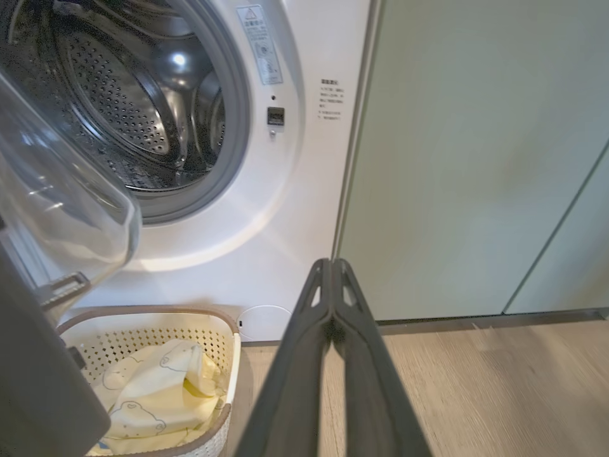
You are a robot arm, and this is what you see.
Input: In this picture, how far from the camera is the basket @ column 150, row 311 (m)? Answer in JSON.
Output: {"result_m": 0.563}
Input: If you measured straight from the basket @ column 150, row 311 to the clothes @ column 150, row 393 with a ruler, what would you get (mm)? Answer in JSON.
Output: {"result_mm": 157}
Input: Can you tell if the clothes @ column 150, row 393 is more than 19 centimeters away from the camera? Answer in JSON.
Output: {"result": true}
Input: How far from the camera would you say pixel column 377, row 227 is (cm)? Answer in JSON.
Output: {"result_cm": 50.0}
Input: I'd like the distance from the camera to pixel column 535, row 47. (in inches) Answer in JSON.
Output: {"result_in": 13.8}
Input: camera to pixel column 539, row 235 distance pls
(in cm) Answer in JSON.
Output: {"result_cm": 54.9}
